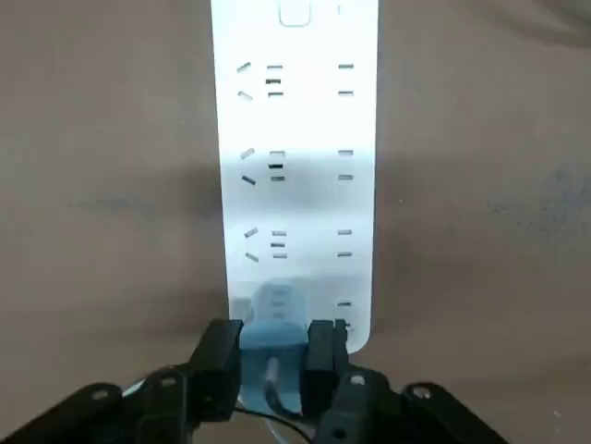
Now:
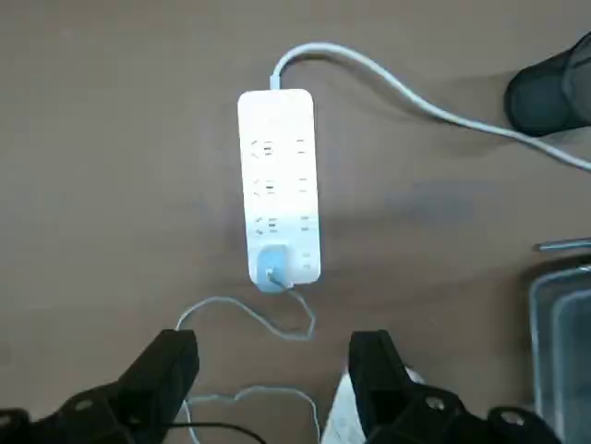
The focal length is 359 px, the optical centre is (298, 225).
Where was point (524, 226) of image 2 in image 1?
out of view
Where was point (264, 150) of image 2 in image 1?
[266, 84]
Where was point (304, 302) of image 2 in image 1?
hidden
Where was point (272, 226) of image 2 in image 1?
[279, 246]
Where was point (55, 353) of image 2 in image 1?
out of view
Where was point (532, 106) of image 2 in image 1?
out of view
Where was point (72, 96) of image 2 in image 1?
out of view
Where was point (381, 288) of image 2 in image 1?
[472, 355]
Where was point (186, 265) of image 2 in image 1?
[115, 307]
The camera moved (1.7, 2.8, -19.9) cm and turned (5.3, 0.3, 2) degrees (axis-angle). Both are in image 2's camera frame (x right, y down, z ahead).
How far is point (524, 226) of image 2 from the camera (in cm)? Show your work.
In image 1: out of view, so can't triangulate
Depth by eye: about 42.2 cm
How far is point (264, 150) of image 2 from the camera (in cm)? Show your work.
In image 1: (266, 84)
Lens distortion: small
With the camera's turn undone = (266, 84) rotated by (-5.3, -0.3, -2) degrees = (261, 122)
Parallax in y = 122 - 150 = -28 px
Pixels from centre = 122 - 225 = -103 px
Depth = (focal length * move down - pixels from centre * move ahead) / parallax = (359 * 2.8 - (-103) * (-19.9)) / (-28) = (1005.2 - 2049.7) / (-28) = -1044.5 / (-28) = 37.3 cm
